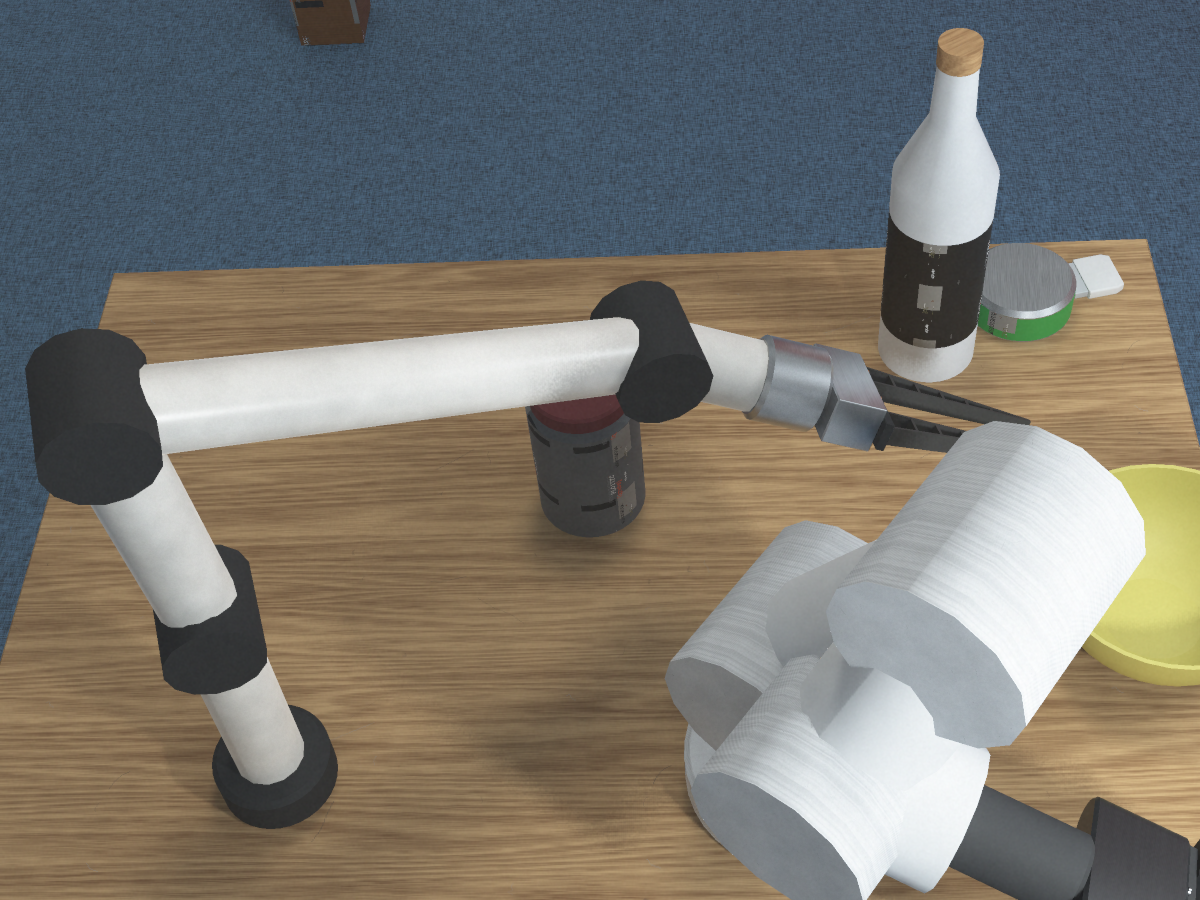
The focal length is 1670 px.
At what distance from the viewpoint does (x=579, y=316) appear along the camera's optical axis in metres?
1.396

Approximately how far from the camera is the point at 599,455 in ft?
3.847

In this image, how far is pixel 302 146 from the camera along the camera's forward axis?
2539 mm

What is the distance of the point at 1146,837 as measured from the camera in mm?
914

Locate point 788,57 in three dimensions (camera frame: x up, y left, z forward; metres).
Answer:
(0.607, -0.292, 2.588)

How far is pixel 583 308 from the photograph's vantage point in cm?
140.2

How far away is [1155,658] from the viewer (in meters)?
1.148

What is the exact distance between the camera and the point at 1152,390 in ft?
4.271

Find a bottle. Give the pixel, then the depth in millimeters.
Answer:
[939,225], 1193 millimeters

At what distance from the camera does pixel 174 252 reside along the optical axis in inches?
94.99

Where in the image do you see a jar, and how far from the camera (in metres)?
[587, 464], 1.177 metres

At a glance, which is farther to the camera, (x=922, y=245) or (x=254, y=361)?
(x=922, y=245)

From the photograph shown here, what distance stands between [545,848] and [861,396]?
36.0cm

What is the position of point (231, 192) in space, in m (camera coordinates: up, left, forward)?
(0.383, 0.548, 2.485)

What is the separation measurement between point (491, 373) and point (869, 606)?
0.895ft

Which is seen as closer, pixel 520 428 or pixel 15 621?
pixel 15 621

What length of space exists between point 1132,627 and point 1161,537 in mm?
73

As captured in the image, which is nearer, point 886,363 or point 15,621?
point 15,621

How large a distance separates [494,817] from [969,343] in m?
0.524
